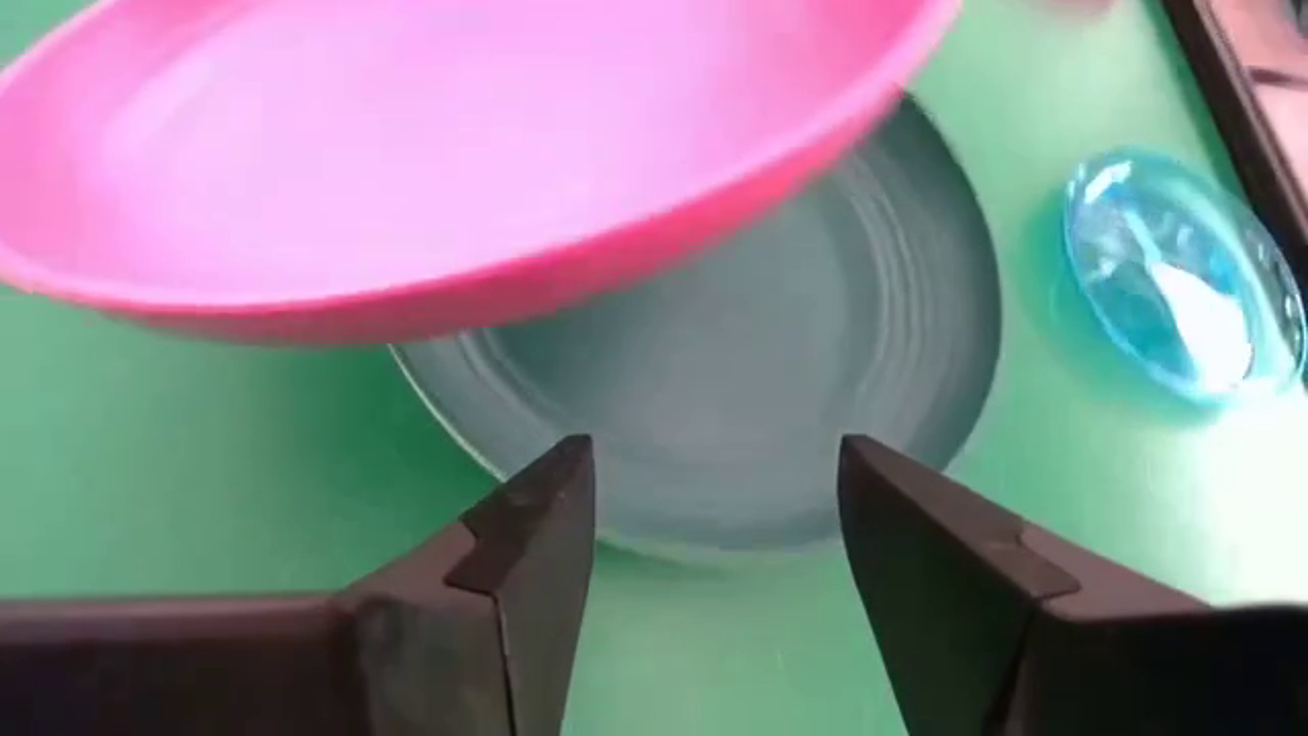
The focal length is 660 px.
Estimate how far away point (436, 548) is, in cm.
6.9
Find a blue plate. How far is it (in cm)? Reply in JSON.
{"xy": [1188, 285], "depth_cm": 36.2}
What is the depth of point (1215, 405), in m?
0.337
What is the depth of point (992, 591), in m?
0.066
